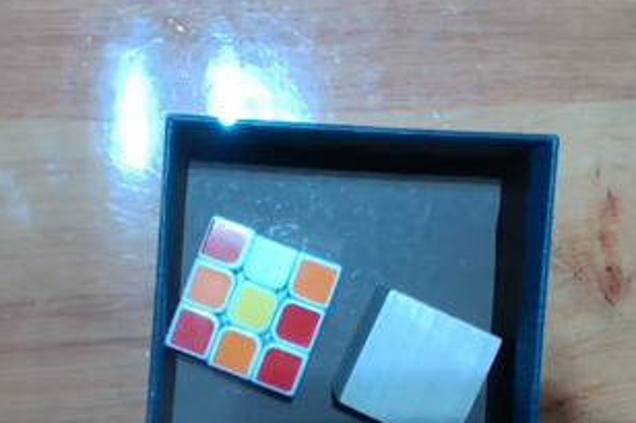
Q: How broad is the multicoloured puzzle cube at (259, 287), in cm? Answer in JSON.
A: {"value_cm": 5.4}
